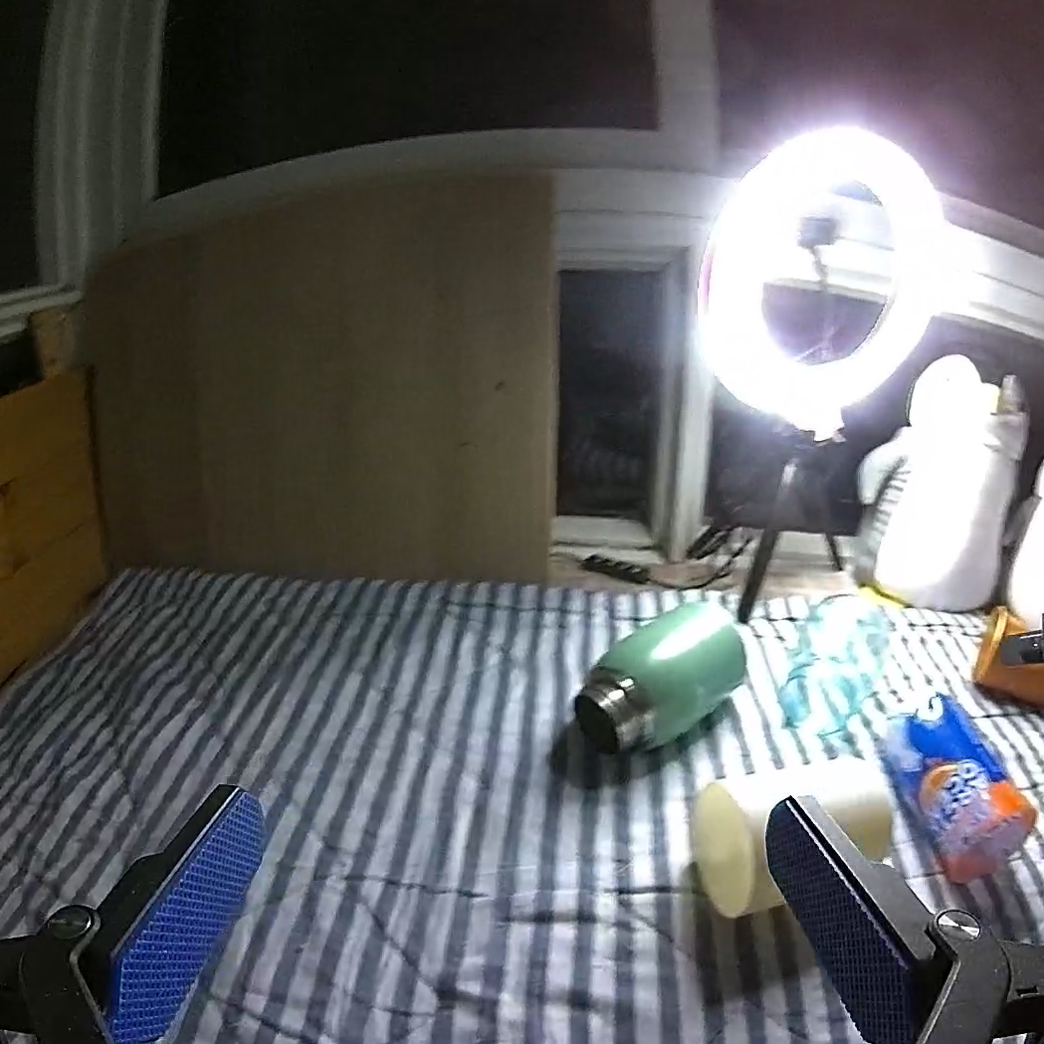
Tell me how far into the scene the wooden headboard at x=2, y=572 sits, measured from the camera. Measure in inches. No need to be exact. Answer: Roughly 19 in.
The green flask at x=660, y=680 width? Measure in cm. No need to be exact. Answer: It measures about 7 cm.
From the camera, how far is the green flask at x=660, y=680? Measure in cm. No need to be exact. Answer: I'd estimate 38 cm.
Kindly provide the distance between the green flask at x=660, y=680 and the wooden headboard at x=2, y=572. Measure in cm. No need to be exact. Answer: roughly 66 cm
